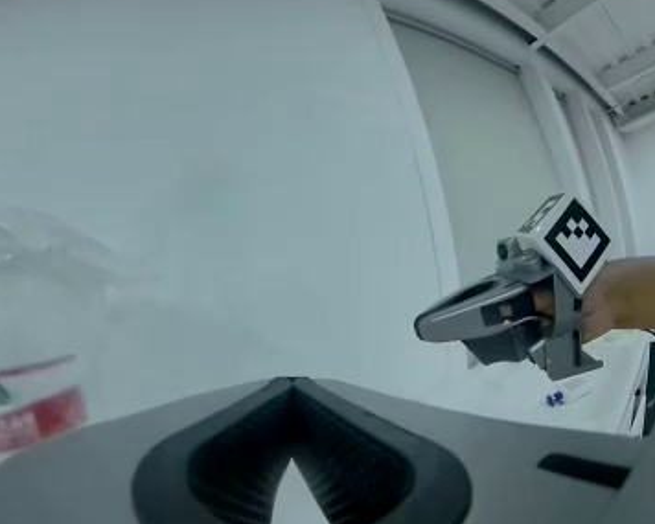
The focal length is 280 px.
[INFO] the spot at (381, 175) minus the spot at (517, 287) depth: 649 mm
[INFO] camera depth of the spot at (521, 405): 879 mm
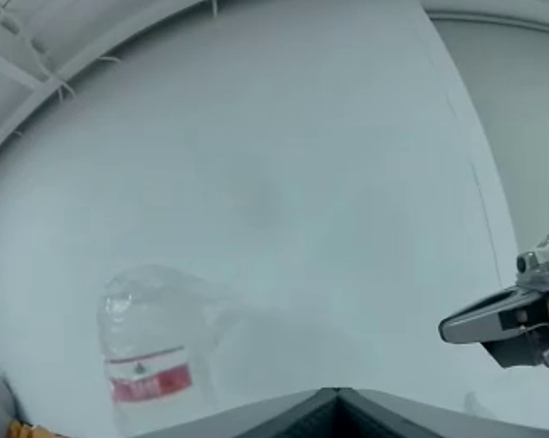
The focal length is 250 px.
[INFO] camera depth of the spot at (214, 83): 1138 mm
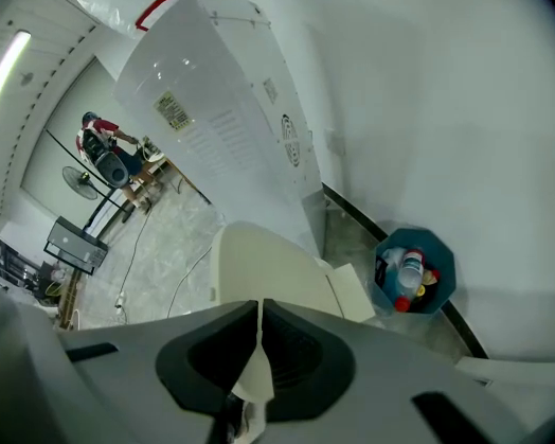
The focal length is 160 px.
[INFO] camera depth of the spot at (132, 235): 1718 mm
